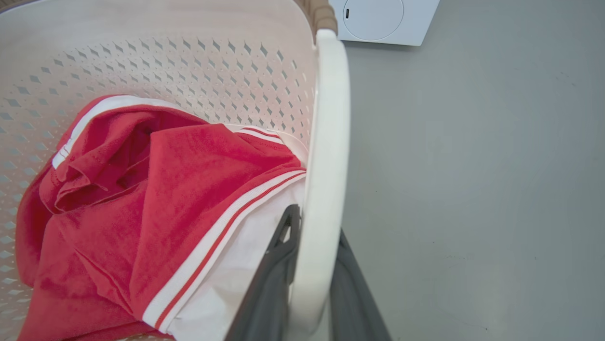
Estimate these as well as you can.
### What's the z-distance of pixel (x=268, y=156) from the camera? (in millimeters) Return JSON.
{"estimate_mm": 164}

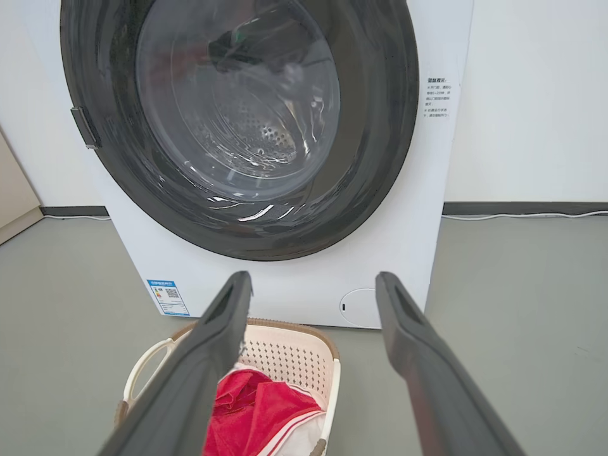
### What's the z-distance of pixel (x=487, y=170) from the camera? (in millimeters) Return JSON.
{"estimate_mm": 1046}

